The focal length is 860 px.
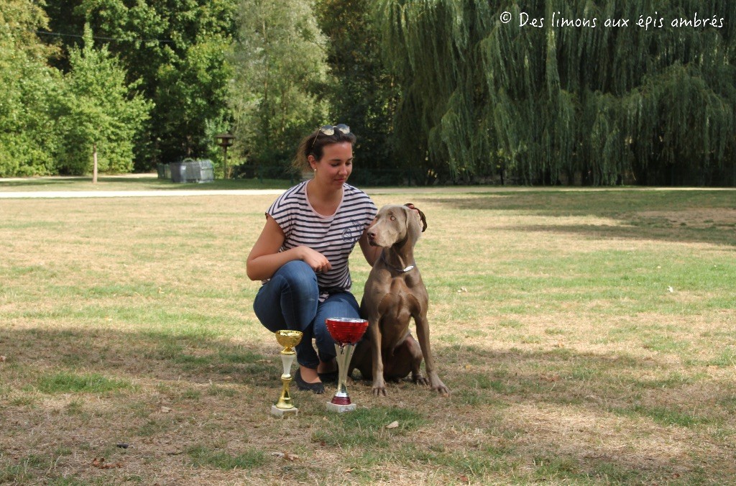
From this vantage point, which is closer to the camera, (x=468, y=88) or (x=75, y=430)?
(x=75, y=430)

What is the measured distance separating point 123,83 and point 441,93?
2935 centimetres

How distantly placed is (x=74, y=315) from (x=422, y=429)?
170 inches

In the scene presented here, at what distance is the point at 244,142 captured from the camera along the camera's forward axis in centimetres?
5275

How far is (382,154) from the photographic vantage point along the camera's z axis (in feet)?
134

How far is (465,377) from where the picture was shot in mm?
5312

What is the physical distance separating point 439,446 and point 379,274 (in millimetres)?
1169

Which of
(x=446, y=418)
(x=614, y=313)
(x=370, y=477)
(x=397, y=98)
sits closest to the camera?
(x=370, y=477)

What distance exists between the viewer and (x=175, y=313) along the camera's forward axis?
25.0ft

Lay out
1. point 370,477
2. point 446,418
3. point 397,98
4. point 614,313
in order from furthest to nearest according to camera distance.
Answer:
point 397,98, point 614,313, point 446,418, point 370,477

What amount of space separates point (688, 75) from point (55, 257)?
22.8 meters

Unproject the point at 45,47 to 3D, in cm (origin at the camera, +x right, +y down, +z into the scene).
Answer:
(-2024, -1225, 5388)

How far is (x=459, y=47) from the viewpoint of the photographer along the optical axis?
29.7 metres

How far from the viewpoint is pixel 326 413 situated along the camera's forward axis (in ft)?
14.5

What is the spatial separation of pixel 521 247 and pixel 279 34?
123 ft

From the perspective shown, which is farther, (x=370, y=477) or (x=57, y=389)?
(x=57, y=389)

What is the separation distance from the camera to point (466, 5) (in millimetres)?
29719

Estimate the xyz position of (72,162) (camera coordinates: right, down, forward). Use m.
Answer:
(-16.50, -4.52, 47.97)

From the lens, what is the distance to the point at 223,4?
56156 mm

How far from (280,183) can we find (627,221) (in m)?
27.3

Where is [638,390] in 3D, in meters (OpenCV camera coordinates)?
(1.57, 0.85, 4.98)

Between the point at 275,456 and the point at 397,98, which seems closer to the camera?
the point at 275,456

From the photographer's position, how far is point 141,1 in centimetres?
5444
